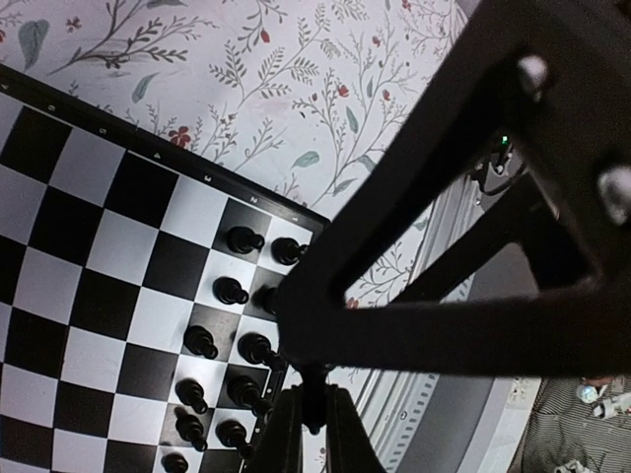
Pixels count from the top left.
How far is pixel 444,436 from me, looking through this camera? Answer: The distance from the camera to pixel 444,436 is 39.2 cm.
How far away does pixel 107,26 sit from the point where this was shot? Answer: The estimated depth of pixel 107,26 from the camera is 15.0 cm.
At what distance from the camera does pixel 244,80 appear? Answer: Along the camera's viewing axis, pixel 244,80 is 20.9 cm out.
